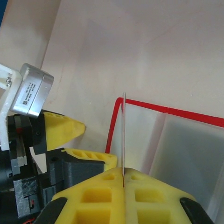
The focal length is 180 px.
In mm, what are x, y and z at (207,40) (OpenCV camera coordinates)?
(81, -60, 151)

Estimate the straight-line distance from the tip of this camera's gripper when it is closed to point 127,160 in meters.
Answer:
0.104

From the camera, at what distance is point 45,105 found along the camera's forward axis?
468mm

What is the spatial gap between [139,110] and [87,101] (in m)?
0.122

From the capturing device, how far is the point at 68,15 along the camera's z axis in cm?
48.9

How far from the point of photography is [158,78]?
18.6cm

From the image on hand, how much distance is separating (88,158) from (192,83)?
111 millimetres

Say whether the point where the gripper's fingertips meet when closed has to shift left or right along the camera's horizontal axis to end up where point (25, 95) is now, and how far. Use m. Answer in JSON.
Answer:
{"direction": "left", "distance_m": 0.078}

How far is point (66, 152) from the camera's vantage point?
161 mm

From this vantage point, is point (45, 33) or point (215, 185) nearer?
point (215, 185)

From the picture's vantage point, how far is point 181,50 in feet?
0.558

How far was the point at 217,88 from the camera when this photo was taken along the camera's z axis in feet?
0.444

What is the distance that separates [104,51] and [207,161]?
221 mm

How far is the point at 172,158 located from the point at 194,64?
83 millimetres

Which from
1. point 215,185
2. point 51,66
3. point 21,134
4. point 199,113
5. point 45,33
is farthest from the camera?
point 45,33

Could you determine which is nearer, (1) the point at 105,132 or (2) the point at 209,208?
(2) the point at 209,208

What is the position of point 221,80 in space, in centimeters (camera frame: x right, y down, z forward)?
(8.3, -2.4, 13.4)

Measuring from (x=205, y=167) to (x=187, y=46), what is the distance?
0.107 meters

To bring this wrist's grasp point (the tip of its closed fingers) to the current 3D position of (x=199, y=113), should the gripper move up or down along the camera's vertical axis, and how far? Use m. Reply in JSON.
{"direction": "up", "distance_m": 0.032}

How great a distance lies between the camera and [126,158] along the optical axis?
0.197m

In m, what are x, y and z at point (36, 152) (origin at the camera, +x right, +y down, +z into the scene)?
(-0.103, 0.056, 0.256)

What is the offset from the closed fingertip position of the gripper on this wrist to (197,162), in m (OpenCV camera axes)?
(0.057, 0.004, 0.038)

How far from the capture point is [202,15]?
16.0 cm

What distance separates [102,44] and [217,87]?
0.210m

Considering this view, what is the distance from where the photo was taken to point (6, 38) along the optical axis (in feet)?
1.853

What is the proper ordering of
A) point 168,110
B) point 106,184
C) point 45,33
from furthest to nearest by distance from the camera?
point 45,33 > point 168,110 > point 106,184

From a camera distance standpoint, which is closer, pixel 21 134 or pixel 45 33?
pixel 21 134
